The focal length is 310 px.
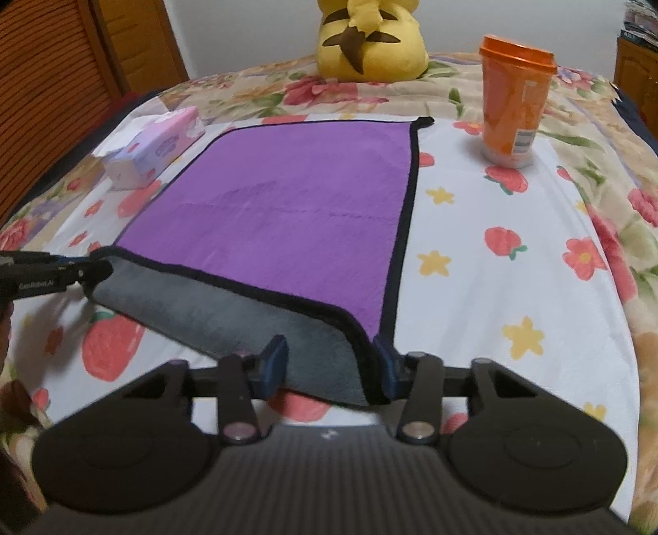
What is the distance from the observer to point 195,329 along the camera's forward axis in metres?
0.181

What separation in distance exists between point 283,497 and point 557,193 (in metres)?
0.334

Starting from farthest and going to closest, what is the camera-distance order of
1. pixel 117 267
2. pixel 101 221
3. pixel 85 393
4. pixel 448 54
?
pixel 448 54 → pixel 101 221 → pixel 117 267 → pixel 85 393

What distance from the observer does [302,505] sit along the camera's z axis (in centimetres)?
3.7

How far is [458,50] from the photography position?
1.136 metres

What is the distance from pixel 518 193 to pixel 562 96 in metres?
0.547

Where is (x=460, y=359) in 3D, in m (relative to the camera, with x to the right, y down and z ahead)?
(0.075, 0.051, 0.160)

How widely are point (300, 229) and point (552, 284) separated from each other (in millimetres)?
202

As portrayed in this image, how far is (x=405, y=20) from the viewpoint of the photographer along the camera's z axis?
465 mm

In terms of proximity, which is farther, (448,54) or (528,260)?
(448,54)

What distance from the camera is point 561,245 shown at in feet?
0.653

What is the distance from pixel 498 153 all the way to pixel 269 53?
1682 mm

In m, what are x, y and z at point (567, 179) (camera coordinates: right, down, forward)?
(0.265, -0.102, 0.254)

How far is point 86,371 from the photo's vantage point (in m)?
0.183

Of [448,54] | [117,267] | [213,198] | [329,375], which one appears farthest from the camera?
[448,54]

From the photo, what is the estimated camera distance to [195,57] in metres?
1.457

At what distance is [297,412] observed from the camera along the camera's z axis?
15.5cm

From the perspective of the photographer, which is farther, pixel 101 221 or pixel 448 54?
pixel 448 54

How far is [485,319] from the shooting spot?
0.568 ft

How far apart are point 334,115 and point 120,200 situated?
33.7 cm

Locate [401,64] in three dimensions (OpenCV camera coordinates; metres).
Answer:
(0.140, -0.411, 0.496)

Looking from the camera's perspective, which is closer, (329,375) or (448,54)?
(329,375)

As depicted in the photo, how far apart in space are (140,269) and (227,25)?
182.8 cm
